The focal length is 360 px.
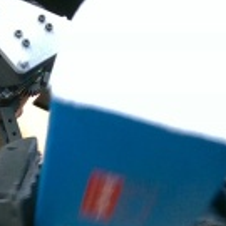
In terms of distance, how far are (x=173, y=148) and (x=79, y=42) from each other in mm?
22

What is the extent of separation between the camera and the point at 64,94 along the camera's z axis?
0.054 meters

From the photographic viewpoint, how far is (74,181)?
0.064 m

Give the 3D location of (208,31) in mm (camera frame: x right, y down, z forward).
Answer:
(15, -13, 60)

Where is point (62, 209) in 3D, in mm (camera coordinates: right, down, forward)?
(-10, 19, 68)

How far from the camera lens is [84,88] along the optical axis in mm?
54

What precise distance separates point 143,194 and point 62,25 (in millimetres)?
188

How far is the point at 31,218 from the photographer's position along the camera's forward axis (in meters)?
0.076

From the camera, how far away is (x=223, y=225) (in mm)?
77

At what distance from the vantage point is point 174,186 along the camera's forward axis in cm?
6.1

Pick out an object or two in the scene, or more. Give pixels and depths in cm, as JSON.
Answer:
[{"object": "paperback", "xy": [144, 146], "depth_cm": 5.7}]

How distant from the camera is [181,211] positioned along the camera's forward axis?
0.213 feet

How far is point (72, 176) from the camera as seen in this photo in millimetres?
63

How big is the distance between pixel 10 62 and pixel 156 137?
0.169m

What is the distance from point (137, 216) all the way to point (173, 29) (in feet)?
0.110
